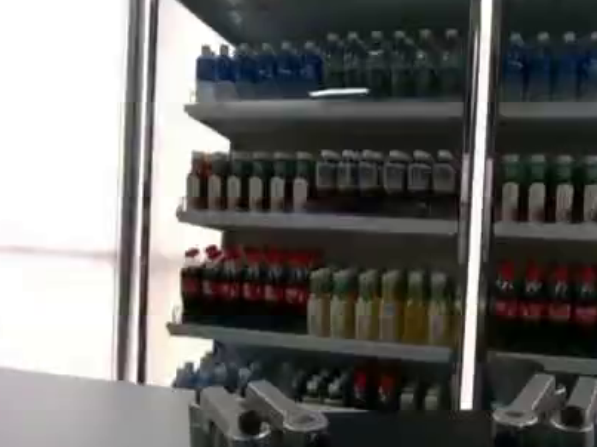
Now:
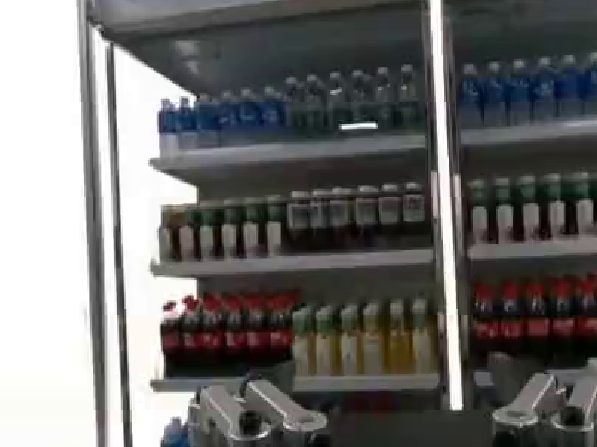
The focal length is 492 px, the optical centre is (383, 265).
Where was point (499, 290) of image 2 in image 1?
[523, 271]
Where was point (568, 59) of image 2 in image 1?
out of view
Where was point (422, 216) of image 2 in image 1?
[452, 188]
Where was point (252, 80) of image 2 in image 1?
[293, 33]
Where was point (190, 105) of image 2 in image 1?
[229, 54]
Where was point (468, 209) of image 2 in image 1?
[499, 184]
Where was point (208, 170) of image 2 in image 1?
[241, 122]
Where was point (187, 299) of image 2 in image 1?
[210, 248]
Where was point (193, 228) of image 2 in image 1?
[221, 178]
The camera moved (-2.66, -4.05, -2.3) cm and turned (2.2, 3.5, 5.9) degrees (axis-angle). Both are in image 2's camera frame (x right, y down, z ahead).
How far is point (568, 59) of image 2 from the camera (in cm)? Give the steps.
Same point in image 1: out of view, so can't triangulate
Depth by eye ≈ 144.3 cm
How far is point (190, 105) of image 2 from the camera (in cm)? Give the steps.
Same point in image 1: (229, 54)
Lens distortion: small
With the camera's turn undone = (229, 54) rotated by (-2.2, -3.5, -5.9) degrees = (178, 90)
Shift in y = 90 − 105 = -15 px
Pixels from centre = 90 − 265 = -175 px
Depth = (focal length × move down − pixels from centre × move ahead) / shift = (492 × (-4.05) − (-175) × (-2.3)) / (-15) = (-1992.6 − 402.5) / (-15) = -2395.1 / (-15) = 159.7 cm
